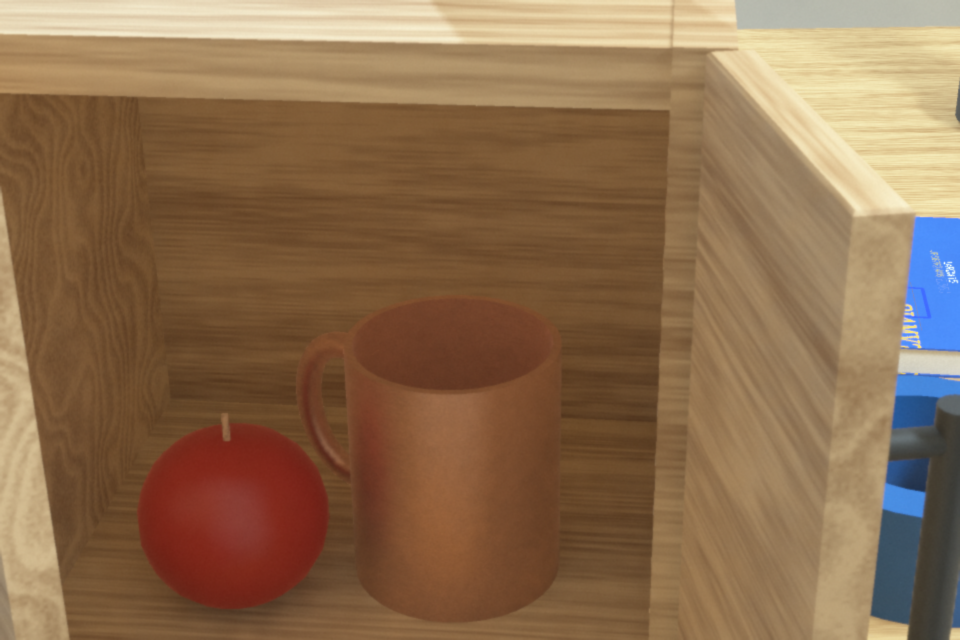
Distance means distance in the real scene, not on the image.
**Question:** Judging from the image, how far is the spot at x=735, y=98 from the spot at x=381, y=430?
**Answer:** 0.197 m

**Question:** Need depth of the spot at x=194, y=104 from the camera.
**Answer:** 0.678 m

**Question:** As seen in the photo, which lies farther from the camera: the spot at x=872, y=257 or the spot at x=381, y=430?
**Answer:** the spot at x=381, y=430

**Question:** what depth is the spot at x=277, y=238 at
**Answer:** 0.700 m

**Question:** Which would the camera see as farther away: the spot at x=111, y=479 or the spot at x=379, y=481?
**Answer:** the spot at x=111, y=479

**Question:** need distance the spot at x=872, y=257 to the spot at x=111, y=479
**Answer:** 0.400 m

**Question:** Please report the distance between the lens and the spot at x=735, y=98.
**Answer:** 0.425 m

